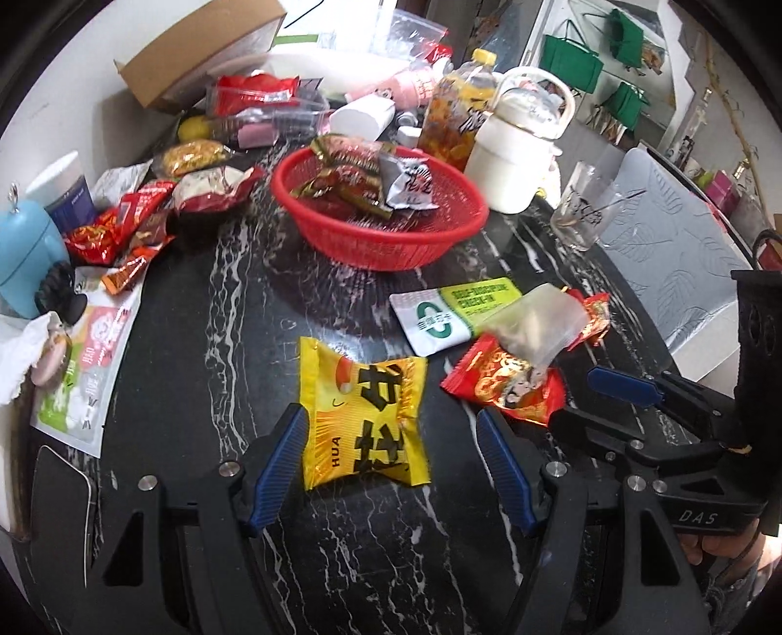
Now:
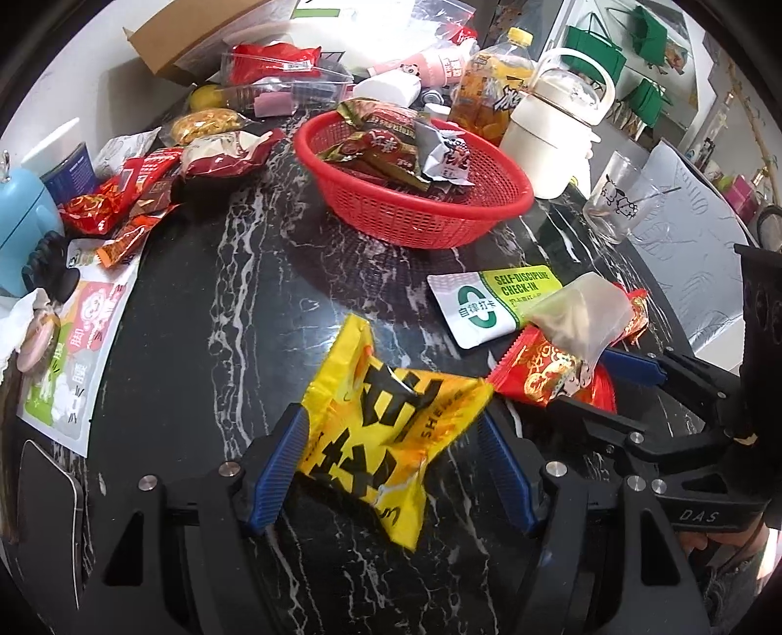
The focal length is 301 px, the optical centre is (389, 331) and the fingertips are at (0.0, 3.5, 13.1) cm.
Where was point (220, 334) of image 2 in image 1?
[214, 350]
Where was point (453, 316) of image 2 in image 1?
[412, 329]
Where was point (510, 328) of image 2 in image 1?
[464, 337]
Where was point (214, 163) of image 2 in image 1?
[203, 200]
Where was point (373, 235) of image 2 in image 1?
[343, 261]
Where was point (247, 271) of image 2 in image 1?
[236, 297]
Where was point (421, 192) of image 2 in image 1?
[384, 220]
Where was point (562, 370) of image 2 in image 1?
[512, 374]
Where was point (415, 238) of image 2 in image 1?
[377, 262]
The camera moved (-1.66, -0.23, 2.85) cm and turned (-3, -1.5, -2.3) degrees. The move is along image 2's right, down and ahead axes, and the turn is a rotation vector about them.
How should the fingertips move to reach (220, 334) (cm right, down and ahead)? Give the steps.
In image 1: (214, 350)
Lens distortion: too large to triangulate
Depth by eye ≈ 14.5 cm
Right of the camera ≈ -9.2 cm
Down from the camera ≈ 0.2 cm
Offset = (right, down, depth) − fingertips = (-9.2, 0.2, 14.5) − (0.0, 3.5, 13.1) = (-9.2, -3.3, 1.4) cm
Between the fingers? no
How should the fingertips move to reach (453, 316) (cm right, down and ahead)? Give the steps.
In image 1: (412, 329)
Lens distortion: small
With the camera's turn undone = (412, 329) rotated by (3, 1.5, 2.3) degrees = (420, 314)
Shift in x = 420 − 453 = -33 px
Pixels from centre = 420 − 389 = 31 px
Depth = (focal length × move right − pixels from centre × move ahead) / shift = (301 × (-1.66) − 31 × 2.85) / (-33) = (-499.66 − 88.35) / (-33) = -588.01 / (-33) = 17.8 cm
Right of the camera = (x − centre x) × depth / focal length = (453 − 389) × 17.8 / 301 = 3.8 cm
Down from the camera = (y − centre y) × depth / focal length = (316 − 331) × 17.8 / 301 = -0.9 cm
Offset = (right, down, depth) − fingertips = (3.8, -0.9, 17.8) − (0.0, 3.5, 13.1) = (3.8, -4.4, 4.7) cm
Between the fingers? no
